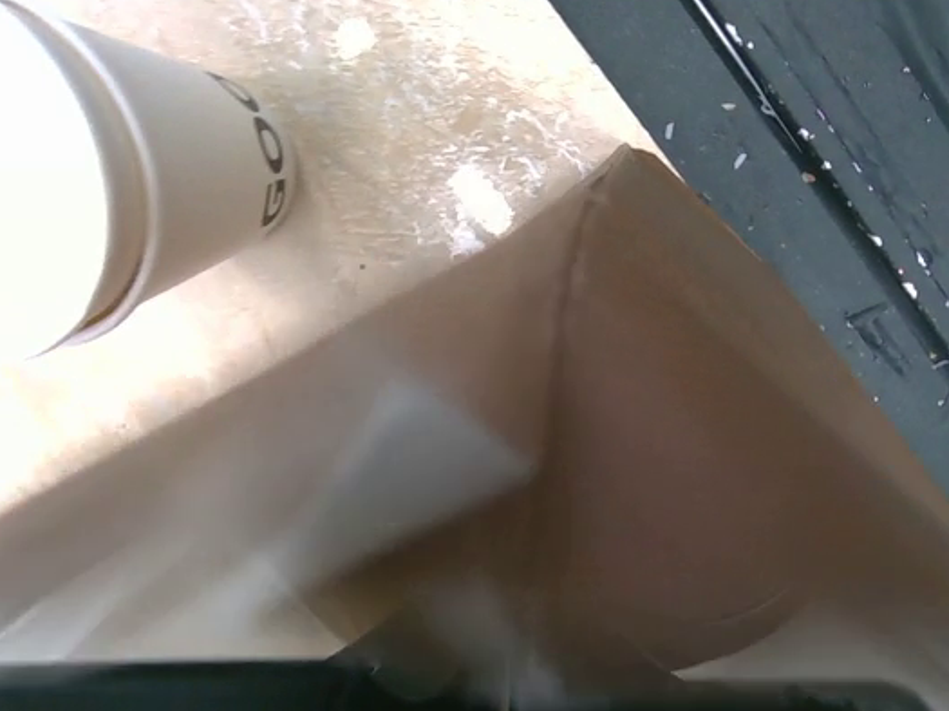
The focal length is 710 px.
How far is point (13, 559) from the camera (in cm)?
35.0
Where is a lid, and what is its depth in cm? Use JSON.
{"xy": [38, 221], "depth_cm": 15.9}
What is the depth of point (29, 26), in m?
0.147
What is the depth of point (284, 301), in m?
0.294
